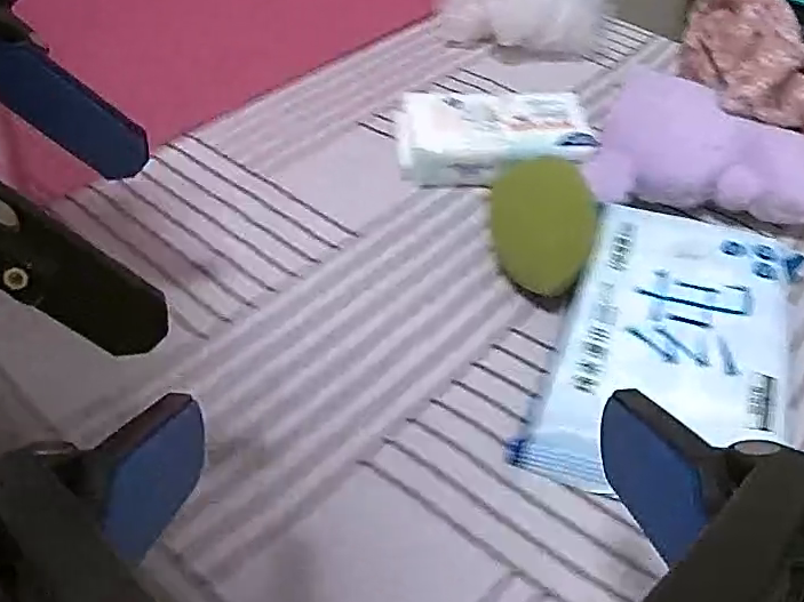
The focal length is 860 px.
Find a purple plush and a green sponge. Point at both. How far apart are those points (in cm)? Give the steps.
Purple plush: pixel (709, 153), depth ~ 31.6 cm
Green sponge: pixel (543, 227), depth ~ 28.1 cm
Difference in the image plane ~ 7.8 cm
Depth difference = 31.6 - 28.1 = 3.5 cm
Distance = sqrt(difference in the image plane**2 + depth difference**2) = sqrt(7.8**2 + 3.5**2) = 8.5 cm
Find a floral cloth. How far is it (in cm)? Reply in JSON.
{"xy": [766, 56], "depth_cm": 31.9}
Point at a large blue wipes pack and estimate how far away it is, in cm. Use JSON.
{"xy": [675, 342], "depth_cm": 25.2}
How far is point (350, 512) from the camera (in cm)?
21.8
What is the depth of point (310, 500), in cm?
22.1
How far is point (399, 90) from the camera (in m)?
0.40
